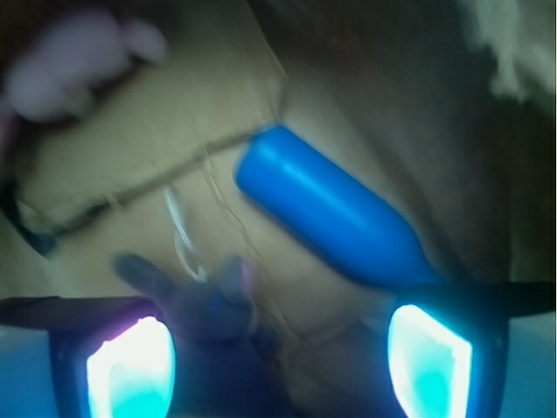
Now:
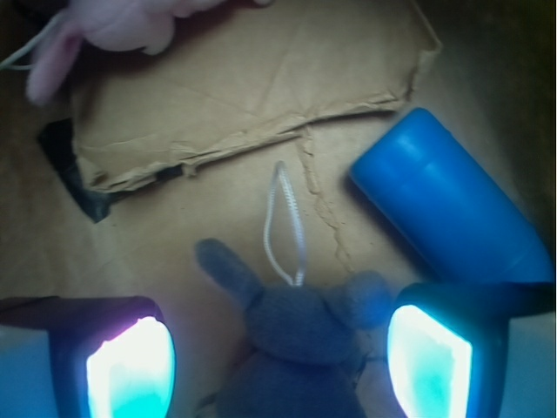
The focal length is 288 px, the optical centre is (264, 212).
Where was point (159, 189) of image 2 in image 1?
[97, 224]
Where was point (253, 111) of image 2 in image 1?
[162, 148]
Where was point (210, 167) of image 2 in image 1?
[135, 199]
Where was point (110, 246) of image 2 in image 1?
[61, 275]
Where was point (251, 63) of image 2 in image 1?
[157, 108]
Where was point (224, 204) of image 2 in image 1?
[149, 226]
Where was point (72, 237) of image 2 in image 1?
[29, 272]
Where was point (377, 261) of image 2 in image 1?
[281, 255]
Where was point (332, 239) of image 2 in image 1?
[242, 242]
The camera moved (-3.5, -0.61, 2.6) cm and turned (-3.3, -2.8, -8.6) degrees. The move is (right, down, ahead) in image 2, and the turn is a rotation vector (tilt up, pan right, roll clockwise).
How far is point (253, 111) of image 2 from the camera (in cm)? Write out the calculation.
In image 1: (162, 148)
Lens distortion: small
Without the rotation = (162, 148) rotated by (3.3, 2.8, 8.6) degrees = (188, 118)
Parallax in x = 188 - 253 = -65 px
Pixels from centre = 188 - 264 = -76 px
Depth = (focal length * move right - pixels from centre * move ahead) / parallax = (288 * (-3.5) - (-76) * 2.6) / (-65) = (-1008 - (-197.6)) / (-65) = -810.4 / (-65) = 12.5 cm
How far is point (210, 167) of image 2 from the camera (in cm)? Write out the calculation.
In image 1: (135, 199)
Lens distortion: small
Without the rotation = (135, 199) rotated by (3.3, 2.8, 8.6) degrees = (155, 165)
Parallax in x = 155 - 210 = -55 px
Pixels from centre = 155 - 264 = -109 px
Depth = (focal length * move right - pixels from centre * move ahead) / parallax = (288 * (-3.5) - (-109) * 2.6) / (-55) = (-1008 - (-283.4)) / (-55) = -724.6 / (-55) = 13.2 cm
